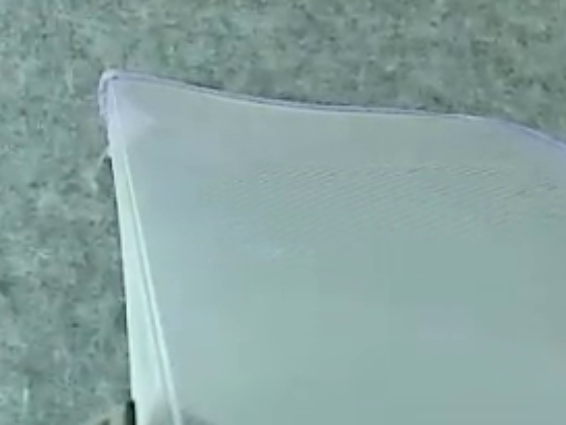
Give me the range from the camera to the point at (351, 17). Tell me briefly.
The distance from the camera to the point at (351, 17) is 0.314 m.
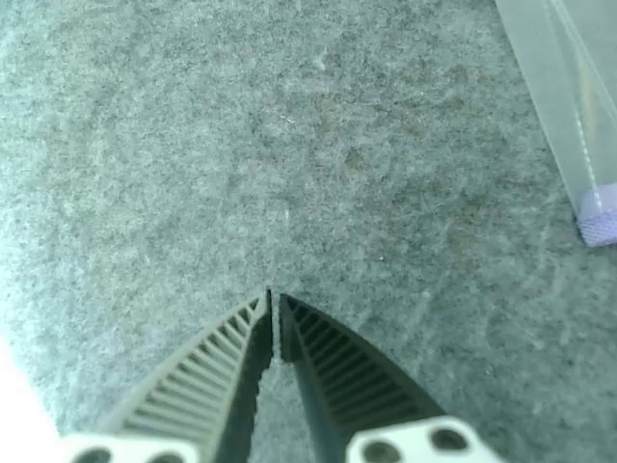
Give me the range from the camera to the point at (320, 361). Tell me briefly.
The distance from the camera to the point at (320, 361) is 0.101 m.
